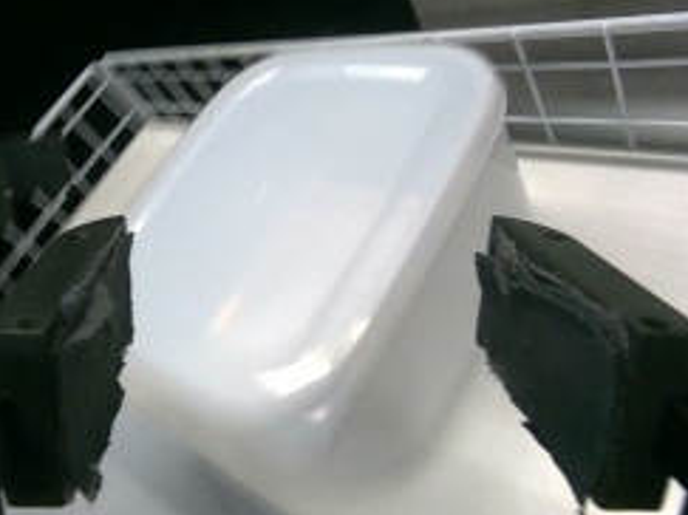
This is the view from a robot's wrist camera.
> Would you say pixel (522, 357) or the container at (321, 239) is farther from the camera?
container at (321, 239)
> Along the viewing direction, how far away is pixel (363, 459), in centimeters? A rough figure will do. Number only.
40
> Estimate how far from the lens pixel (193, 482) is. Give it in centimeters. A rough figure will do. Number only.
46
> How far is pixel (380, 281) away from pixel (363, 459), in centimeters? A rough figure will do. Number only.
16
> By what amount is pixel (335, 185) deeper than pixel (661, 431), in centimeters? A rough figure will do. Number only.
25
